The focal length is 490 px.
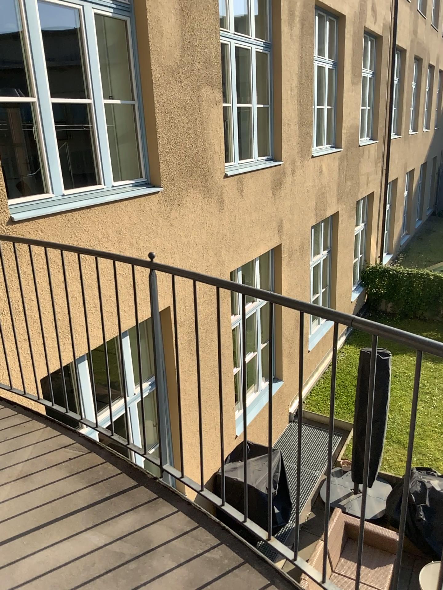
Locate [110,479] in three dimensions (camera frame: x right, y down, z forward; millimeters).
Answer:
(-516, 861, 2268)

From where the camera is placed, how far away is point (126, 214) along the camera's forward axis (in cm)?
461

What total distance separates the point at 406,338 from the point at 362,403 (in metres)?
0.25

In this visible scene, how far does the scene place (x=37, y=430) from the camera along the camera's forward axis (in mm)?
2662

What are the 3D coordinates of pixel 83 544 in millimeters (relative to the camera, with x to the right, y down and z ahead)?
(-546, 984, 1924)

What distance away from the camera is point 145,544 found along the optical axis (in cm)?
190

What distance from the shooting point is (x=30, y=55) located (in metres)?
3.74

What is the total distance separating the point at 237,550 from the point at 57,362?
104 inches

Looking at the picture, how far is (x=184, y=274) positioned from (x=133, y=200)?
308cm

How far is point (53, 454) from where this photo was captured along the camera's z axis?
2.46 meters

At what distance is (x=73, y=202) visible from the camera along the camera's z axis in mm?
4164

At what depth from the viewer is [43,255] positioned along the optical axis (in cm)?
377

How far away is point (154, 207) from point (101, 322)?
129cm

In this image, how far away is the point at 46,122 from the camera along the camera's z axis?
3.91m

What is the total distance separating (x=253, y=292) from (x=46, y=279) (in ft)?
8.71

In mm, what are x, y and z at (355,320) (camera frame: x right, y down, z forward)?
(354, 72, 1308)

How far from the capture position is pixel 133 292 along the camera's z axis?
11.6 feet
